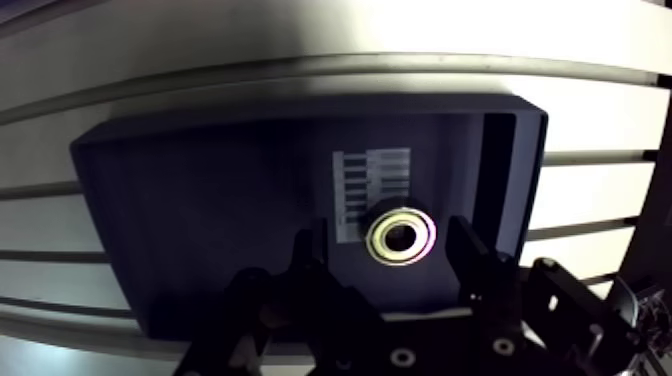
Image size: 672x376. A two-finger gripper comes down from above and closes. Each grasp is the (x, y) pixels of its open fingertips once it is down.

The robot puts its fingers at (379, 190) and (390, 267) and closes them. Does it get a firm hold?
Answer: Yes

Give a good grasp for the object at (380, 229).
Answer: [[374, 273], [422, 175]]

